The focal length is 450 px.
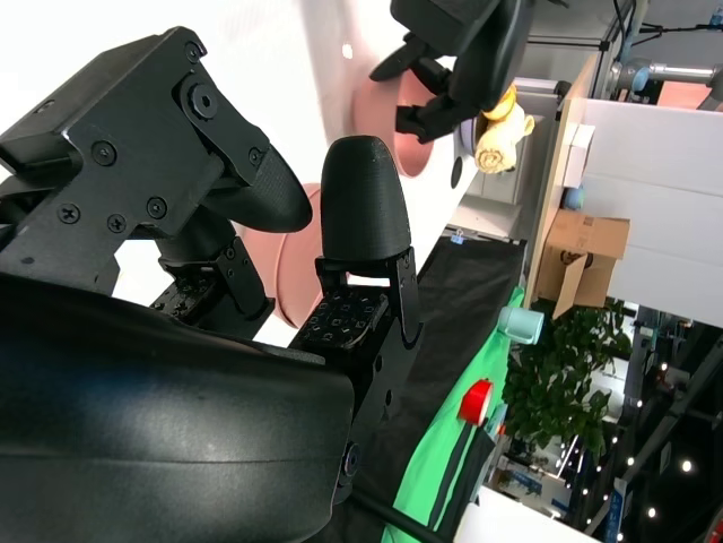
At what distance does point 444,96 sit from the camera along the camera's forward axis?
39.2 centimetres

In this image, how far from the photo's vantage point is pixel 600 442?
324.6 centimetres

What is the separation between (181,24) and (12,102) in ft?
0.347

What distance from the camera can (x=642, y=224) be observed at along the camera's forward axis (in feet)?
6.318

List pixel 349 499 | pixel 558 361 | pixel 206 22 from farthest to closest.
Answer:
1. pixel 558 361
2. pixel 349 499
3. pixel 206 22

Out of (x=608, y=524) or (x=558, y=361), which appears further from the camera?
(x=608, y=524)

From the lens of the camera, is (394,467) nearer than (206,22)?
No

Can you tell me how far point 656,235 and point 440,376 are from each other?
1574 mm

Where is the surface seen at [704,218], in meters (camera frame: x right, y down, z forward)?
(1.386, -0.228, 1.795)

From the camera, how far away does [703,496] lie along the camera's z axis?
158.45 inches

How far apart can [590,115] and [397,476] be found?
168.5cm

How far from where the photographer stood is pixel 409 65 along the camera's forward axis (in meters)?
0.390

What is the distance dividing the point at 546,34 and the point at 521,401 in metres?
2.441

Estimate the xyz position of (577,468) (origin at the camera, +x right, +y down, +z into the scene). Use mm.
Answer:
(2201, 2002, 4556)

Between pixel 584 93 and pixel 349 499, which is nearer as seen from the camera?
pixel 349 499

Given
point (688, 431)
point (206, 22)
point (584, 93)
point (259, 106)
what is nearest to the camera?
point (206, 22)

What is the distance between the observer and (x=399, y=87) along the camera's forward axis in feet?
1.348

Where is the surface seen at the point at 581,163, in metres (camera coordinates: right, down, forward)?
(0.861, -0.442, 1.760)

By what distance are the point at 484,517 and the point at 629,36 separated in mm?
2345

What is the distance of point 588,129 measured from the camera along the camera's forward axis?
179.3cm

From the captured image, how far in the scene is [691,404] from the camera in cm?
409.9

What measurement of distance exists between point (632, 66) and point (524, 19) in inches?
91.71

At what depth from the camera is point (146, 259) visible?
0.920 feet
